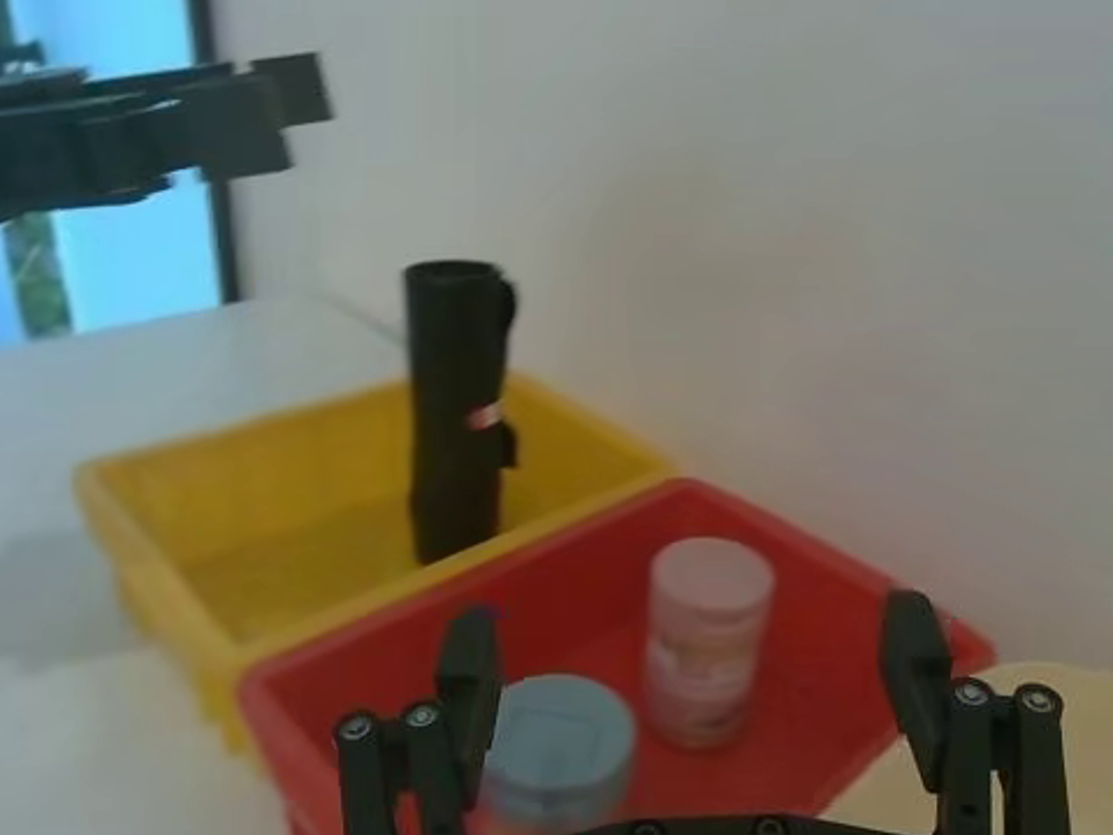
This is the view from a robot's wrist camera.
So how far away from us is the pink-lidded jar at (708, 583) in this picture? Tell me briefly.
Roughly 36.4 centimeters.

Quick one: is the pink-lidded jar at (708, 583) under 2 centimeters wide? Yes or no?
no

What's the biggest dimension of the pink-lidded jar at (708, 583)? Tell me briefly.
close to 8.7 centimeters

